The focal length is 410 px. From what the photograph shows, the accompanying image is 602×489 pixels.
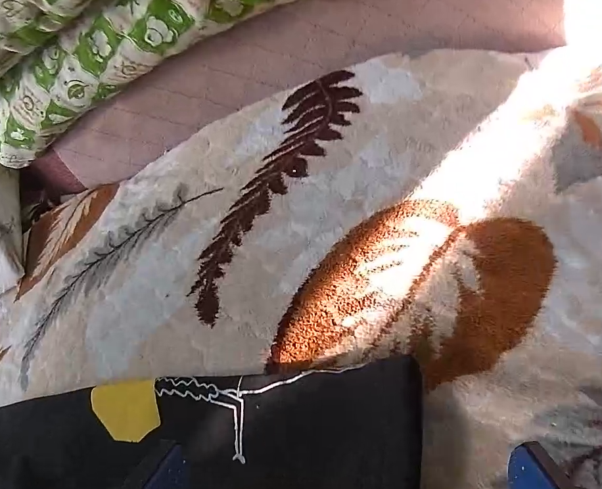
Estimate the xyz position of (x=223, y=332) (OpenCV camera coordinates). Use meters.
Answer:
(-0.043, 0.047, 0.218)

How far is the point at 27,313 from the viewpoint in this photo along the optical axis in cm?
34.8

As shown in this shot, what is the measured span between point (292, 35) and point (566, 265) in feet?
0.867

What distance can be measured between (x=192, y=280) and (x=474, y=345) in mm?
175

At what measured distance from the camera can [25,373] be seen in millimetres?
295

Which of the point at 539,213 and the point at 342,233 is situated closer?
the point at 539,213

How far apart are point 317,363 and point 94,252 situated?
0.258 meters

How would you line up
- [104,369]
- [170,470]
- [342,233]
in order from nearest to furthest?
[170,470] < [342,233] < [104,369]

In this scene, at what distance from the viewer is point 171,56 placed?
0.285m

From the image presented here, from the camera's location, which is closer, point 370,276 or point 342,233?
point 370,276

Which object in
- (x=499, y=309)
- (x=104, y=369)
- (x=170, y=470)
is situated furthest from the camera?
(x=104, y=369)

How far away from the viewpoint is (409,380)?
146 millimetres

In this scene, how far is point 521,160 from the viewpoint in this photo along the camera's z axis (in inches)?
8.06

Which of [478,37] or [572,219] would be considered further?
[478,37]

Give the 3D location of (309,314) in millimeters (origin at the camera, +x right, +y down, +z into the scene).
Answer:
(4, 35, 200)

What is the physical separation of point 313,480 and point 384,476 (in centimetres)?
3.2

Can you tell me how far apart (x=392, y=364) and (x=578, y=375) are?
0.078m

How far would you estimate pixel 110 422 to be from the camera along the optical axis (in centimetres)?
21.1

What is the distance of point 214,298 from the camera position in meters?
0.235

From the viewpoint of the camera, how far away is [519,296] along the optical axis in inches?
6.27

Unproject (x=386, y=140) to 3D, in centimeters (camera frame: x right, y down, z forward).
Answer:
(5.4, -7.0, 25.8)

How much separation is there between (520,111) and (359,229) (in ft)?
0.450

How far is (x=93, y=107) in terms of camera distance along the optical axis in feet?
1.063
